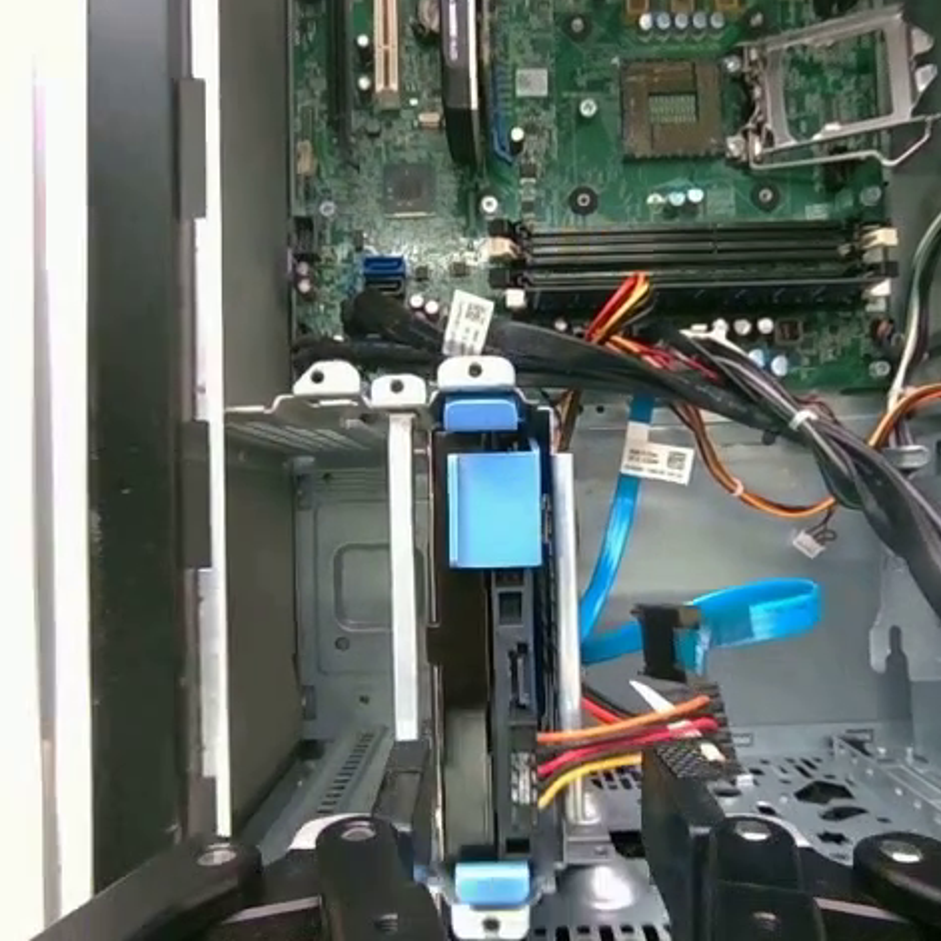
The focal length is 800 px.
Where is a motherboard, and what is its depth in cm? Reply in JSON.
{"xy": [518, 142], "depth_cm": 32.3}
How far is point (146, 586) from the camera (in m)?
0.163
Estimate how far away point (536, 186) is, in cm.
32.5
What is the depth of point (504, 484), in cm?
18.1
